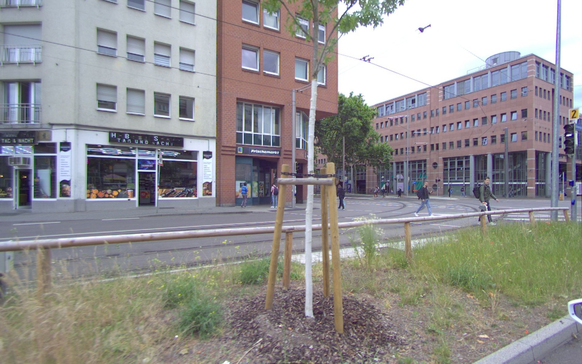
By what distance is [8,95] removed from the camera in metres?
16.5

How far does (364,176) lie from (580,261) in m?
68.9

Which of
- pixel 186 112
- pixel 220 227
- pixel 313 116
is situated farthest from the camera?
pixel 186 112

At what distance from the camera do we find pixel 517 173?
47483 mm

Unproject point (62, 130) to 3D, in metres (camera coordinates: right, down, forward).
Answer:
(-12.25, -2.73, 15.83)

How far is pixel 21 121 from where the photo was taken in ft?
52.3

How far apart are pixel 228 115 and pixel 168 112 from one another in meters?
3.77

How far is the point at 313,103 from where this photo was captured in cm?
306

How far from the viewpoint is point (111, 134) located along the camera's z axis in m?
16.8

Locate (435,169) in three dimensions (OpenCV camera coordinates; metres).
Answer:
(26.93, -2.75, 56.67)

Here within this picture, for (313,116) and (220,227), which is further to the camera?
(220,227)

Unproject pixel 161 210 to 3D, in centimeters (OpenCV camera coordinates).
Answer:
(-695, 133, 1576)

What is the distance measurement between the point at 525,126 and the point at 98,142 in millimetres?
53012

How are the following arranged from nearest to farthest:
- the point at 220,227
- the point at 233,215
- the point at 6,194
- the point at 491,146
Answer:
the point at 220,227 → the point at 233,215 → the point at 6,194 → the point at 491,146

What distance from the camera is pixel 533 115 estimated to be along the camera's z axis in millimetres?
44062

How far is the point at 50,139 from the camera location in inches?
626

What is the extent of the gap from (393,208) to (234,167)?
42.9ft

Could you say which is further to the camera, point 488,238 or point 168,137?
point 168,137

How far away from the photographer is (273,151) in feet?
73.8

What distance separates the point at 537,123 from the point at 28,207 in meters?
59.3

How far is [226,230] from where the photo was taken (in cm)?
945

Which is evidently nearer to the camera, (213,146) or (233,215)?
(233,215)

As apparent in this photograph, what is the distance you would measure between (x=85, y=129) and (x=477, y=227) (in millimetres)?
18588
